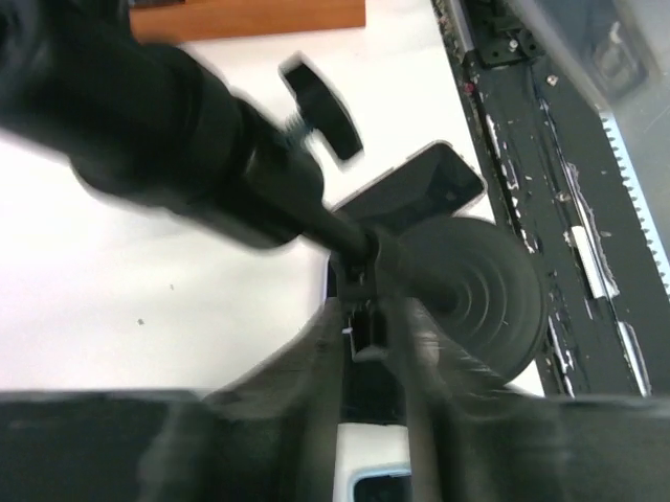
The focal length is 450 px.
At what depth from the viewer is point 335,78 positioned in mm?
475

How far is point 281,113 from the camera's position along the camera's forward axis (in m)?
0.468

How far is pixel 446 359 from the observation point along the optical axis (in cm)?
9.3

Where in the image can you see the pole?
(348, 235)

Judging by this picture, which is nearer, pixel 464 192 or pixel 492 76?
pixel 464 192

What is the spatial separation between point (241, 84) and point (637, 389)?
0.480 meters

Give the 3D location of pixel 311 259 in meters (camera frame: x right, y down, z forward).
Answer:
(-0.021, 0.008, 0.430)

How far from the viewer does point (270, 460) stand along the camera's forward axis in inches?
2.02

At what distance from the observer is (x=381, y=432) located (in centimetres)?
38.6

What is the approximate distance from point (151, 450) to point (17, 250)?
516 mm

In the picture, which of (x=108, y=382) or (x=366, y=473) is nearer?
(x=366, y=473)

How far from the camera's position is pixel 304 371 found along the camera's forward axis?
8.9cm

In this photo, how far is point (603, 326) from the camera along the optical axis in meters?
0.387

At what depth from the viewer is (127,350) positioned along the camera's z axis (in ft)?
1.398

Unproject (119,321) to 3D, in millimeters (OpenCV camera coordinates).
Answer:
(-196, 65, 434)

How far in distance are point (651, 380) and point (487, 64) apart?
342 mm

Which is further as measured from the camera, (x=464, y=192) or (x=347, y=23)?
(x=347, y=23)

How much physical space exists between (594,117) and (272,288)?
362mm
